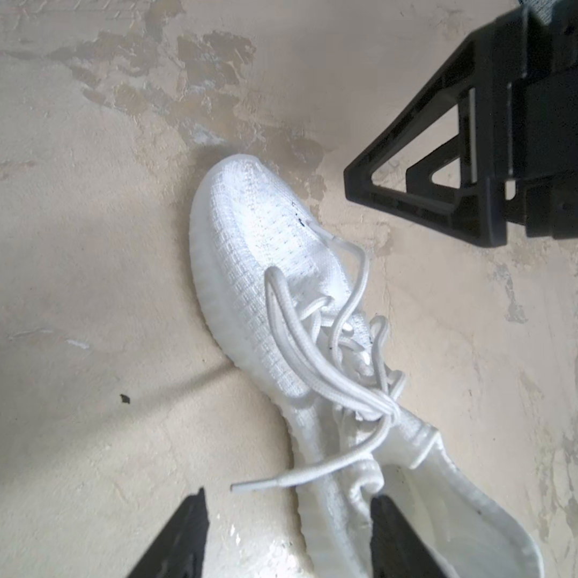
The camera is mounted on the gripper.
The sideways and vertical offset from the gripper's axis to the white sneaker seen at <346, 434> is 2.7 cm right and 2.8 cm down.
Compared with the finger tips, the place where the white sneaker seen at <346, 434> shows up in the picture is higher.
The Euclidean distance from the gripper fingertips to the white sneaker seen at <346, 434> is 6.8 cm.
